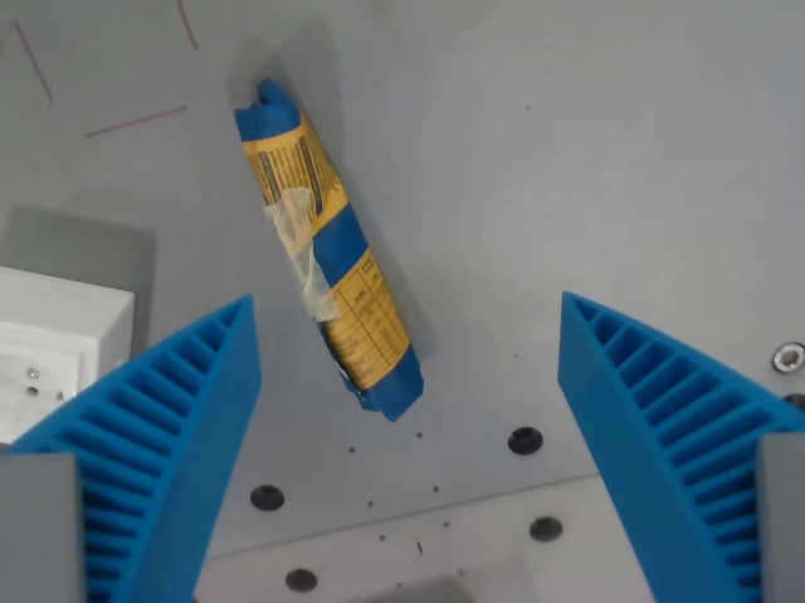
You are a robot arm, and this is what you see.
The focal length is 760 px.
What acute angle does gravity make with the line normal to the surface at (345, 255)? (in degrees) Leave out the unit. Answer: 50
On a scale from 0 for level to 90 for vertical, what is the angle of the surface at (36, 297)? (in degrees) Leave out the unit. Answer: 86
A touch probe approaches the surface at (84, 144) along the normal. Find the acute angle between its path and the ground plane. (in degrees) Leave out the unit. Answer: 90
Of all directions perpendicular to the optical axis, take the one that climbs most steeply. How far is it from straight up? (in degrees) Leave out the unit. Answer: 65
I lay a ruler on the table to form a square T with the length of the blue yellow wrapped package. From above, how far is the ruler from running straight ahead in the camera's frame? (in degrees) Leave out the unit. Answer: 70
